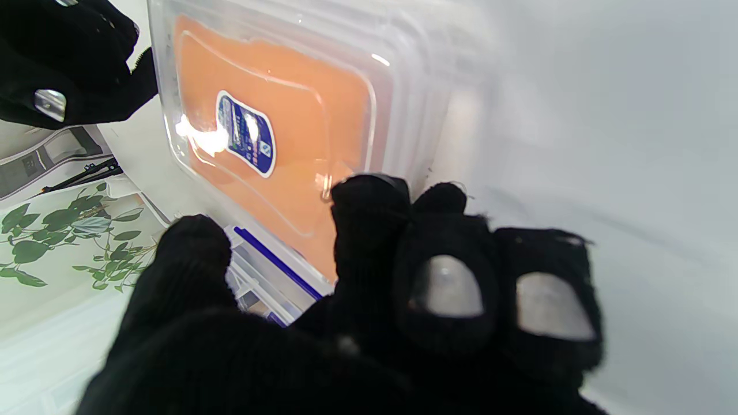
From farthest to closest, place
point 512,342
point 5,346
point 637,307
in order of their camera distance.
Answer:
point 5,346 > point 637,307 > point 512,342

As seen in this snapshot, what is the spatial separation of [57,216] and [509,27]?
1194 mm

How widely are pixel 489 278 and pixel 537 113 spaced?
0.078m

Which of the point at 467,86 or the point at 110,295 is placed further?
the point at 110,295

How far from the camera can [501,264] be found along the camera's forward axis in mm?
68

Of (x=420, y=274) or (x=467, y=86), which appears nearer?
(x=420, y=274)

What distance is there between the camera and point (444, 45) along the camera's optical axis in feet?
0.397

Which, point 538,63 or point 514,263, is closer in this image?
point 514,263

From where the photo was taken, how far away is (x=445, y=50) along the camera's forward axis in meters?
0.122

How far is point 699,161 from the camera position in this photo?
9.1 cm

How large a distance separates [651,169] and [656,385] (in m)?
0.098

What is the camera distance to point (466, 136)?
0.135 meters

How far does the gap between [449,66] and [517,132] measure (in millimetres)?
37

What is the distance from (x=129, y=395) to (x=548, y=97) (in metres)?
0.133

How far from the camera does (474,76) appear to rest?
12.1cm

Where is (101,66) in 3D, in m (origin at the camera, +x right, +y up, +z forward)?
(-0.169, 0.086, 0.195)

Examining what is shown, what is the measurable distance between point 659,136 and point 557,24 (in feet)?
0.152

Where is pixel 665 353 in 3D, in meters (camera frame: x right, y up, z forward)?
(0.117, -0.059, 0.123)

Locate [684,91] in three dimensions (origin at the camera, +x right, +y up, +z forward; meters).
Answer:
(0.088, 0.032, 0.087)

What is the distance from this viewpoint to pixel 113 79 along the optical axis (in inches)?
7.96

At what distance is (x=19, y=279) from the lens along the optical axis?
0.744m

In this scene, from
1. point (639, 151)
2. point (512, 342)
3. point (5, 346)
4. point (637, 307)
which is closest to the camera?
point (512, 342)

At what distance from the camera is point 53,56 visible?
0.584 ft
